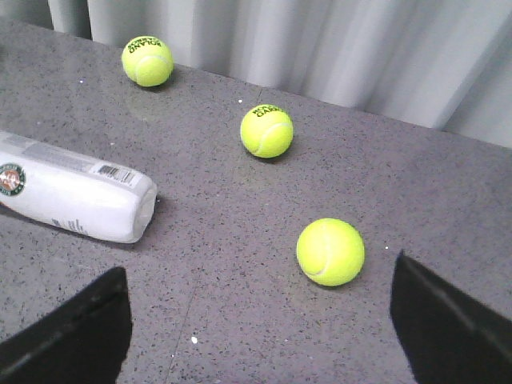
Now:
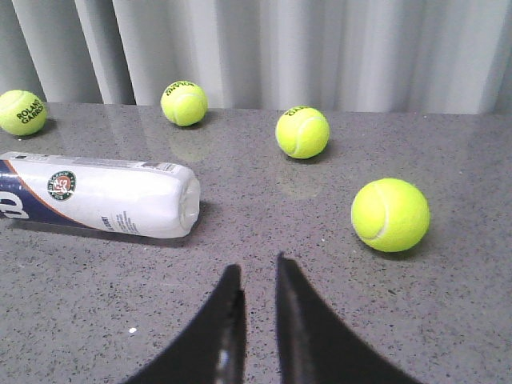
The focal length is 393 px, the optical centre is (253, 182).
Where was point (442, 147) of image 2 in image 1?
[391, 163]
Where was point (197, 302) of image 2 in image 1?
[143, 316]
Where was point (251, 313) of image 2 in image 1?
[193, 333]
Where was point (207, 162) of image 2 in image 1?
[166, 142]
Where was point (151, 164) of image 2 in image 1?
[109, 170]
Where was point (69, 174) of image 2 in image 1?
[18, 169]
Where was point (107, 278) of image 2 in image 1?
[56, 277]
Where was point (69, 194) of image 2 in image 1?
[17, 192]
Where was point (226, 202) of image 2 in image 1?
[180, 198]
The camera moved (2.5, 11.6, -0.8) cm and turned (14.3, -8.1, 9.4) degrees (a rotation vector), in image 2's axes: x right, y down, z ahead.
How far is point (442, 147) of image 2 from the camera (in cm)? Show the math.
Same point in image 1: (391, 163)
Lens distortion: small
Without the rotation = (391, 163) rotated by (-14.3, 8.1, -9.4) degrees = (462, 235)
Parallax in y = 235 − 147 = 88 px
Pixels from centre = 235 − 182 = 53 px
Depth = (focal length × move down − pixels from centre × move ahead) ÷ parallax = (393 × 11.6 − 53 × (-0.8)) ÷ 88 = (4558.8 − (-42.4)) ÷ 88 = 4601.2 ÷ 88 = 52.3 cm
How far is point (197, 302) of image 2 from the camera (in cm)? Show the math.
Same point in image 1: (143, 316)
Lens distortion: small
Without the rotation = (143, 316) rotated by (-14.3, 8.1, -9.4) degrees = (225, 447)
Parallax in y = 447 − 302 = 145 px
Pixels from centre = 447 − 182 = 265 px
Depth = (focal length × move down − pixels from centre × move ahead) ÷ parallax = (393 × 11.6 − 265 × (-0.8)) ÷ 145 = (4558.8 − (-212)) ÷ 145 = 4770.8 ÷ 145 = 32.9 cm
